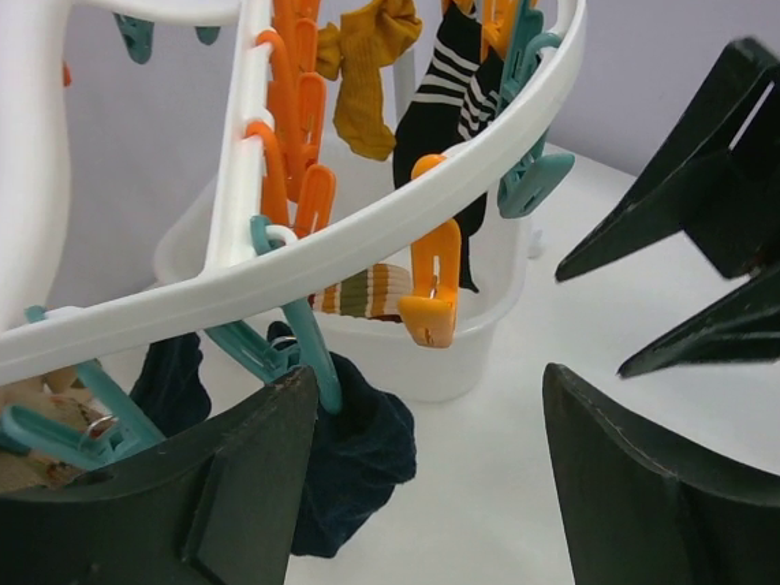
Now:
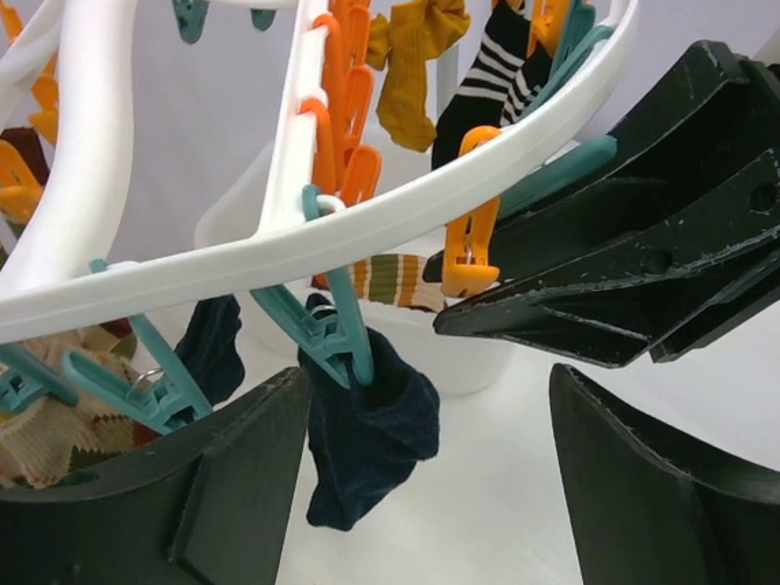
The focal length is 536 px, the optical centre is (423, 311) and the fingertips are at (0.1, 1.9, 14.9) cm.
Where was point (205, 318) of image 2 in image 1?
[161, 357]
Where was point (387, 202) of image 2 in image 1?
[339, 232]
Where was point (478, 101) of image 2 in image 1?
[435, 107]
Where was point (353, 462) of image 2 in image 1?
[331, 489]
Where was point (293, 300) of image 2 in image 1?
[252, 332]
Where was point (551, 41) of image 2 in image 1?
[502, 46]
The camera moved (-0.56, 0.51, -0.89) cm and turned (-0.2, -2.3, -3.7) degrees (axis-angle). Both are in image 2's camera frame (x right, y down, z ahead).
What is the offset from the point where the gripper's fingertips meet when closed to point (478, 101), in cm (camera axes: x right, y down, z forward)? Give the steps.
In image 1: (435, 107)
Lens distortion: small
Corrected for the turn = (435, 107) rotated by (0.2, 2.3, 3.7) degrees = (470, 106)
Parallax in x = 470 - 478 = -8 px, too small to triangulate
Depth: about 34.9 cm
Right of the camera = (x - centre x) * depth / focal length = (478 - 423) * 34.9 / 536 = 3.6 cm
Down from the camera = (y - centre y) * depth / focal length = (101 - 311) * 34.9 / 536 = -13.7 cm
From the fingertips = (right, down, depth) - fingertips = (3.6, -13.7, 34.9) - (0.1, 1.9, 14.9) = (3.5, -15.6, 20.0) cm
If I closed now, would that point be between the fingertips? no
